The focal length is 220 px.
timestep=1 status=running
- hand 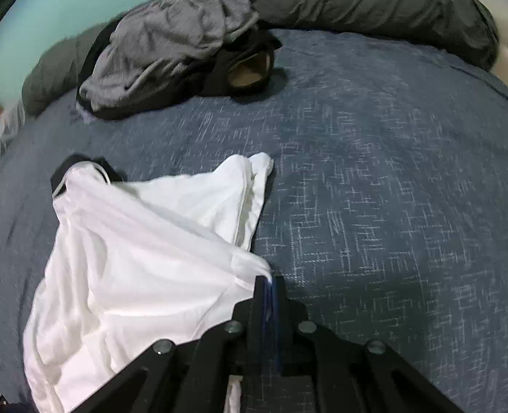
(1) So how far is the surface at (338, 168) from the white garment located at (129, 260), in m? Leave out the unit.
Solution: 0.181
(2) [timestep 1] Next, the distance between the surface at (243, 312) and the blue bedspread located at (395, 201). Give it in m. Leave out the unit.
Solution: 0.141
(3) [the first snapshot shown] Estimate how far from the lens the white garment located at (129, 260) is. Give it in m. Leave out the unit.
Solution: 0.144
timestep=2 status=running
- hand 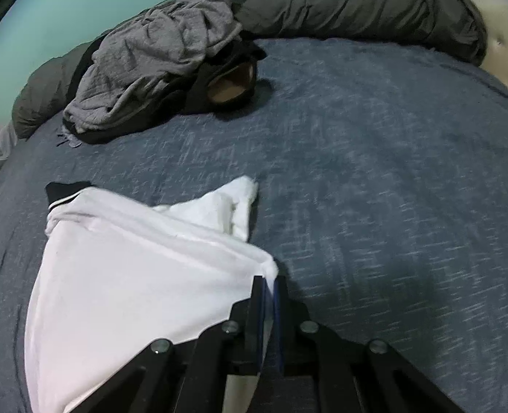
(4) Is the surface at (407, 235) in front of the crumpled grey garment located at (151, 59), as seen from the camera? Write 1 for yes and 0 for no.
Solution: 1
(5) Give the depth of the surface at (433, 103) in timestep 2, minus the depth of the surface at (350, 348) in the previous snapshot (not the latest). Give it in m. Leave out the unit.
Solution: 0.153
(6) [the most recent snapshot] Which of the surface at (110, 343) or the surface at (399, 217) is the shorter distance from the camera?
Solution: surface at (110, 343)
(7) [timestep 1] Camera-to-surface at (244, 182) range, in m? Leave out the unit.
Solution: 0.163
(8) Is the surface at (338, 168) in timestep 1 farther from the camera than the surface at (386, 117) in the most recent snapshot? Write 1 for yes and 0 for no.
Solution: 0
